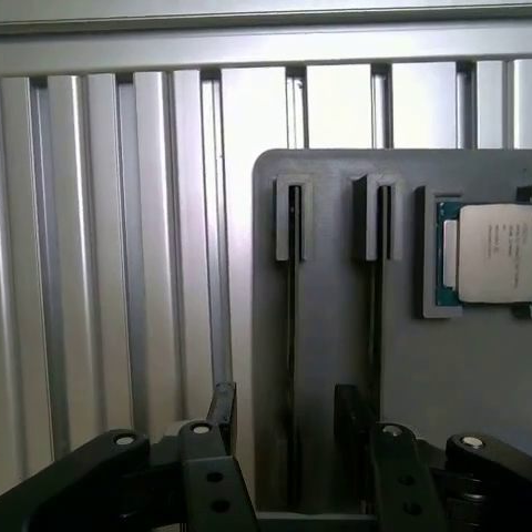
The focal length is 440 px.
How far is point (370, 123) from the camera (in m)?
0.202
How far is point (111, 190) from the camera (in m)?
0.204
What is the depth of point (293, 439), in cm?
19.4
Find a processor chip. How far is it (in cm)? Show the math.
Position in the image: (501, 265)
Opposite edges: (502, 204), (502, 302)
Span in the image = 302 - 204 = 98 px
Real span ≈ 4.2 cm
Depth = focal length × real span / span in the image = 440 × 4.2 / 98 = 18.9 cm
